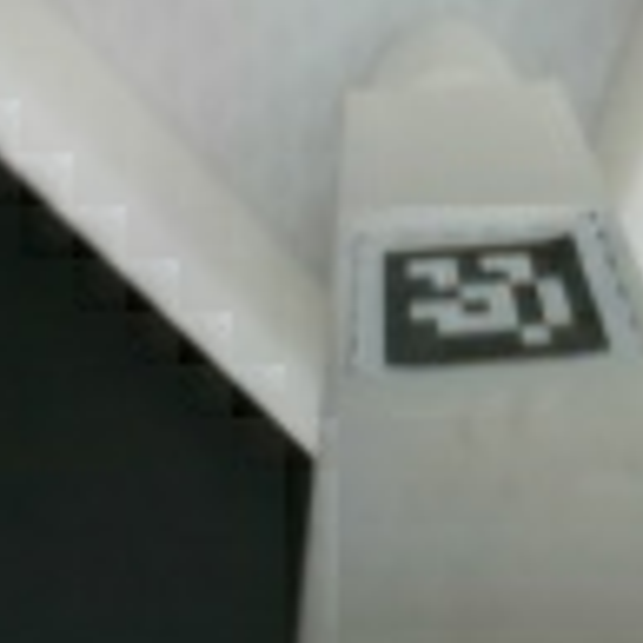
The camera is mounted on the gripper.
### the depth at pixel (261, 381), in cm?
Roughly 15.8 cm

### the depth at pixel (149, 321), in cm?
Roughly 18.8 cm

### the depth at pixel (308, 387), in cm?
Roughly 15.8 cm

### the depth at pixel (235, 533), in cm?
Roughly 19.5 cm

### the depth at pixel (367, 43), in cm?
Roughly 17.5 cm

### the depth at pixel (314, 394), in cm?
Roughly 15.8 cm

